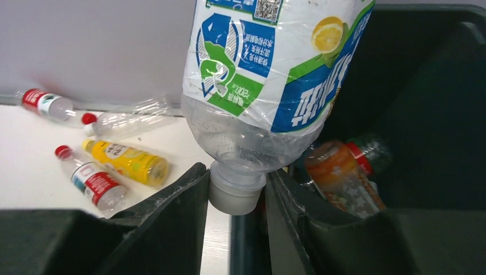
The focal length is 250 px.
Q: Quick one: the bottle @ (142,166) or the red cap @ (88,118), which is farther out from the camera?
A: the red cap
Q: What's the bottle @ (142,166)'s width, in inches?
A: 2.3 inches
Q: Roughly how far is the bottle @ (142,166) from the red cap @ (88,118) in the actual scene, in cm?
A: 22.0 centimeters
